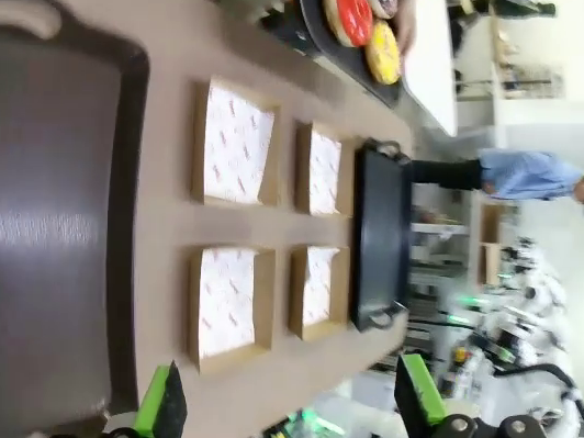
- The point at column 502, row 85 from the point at column 358, row 15, distance (m)?
- 4.098 m
- So is the point at column 119, row 93 further from the camera than 0.2 m, would you say? Return a boolean.
- true
- What's the straight distance from the point at column 119, row 93 over to the point at column 34, row 227 (m)?
- 0.157 m
